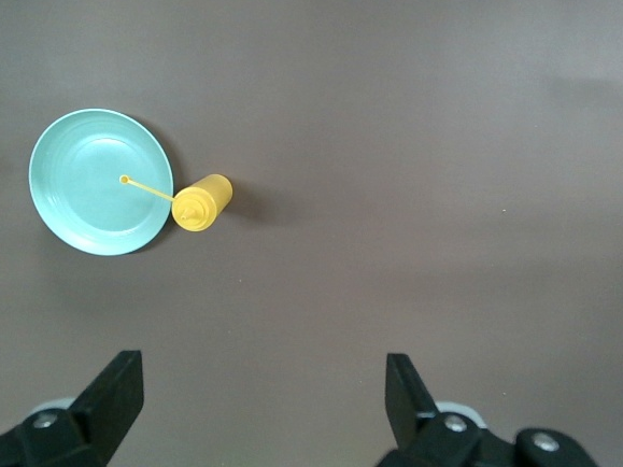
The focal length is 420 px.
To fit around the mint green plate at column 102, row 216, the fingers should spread 19.6 centimetres.
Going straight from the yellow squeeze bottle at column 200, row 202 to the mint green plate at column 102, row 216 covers 23.1 centimetres.
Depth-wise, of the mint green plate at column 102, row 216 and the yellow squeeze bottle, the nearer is the yellow squeeze bottle.
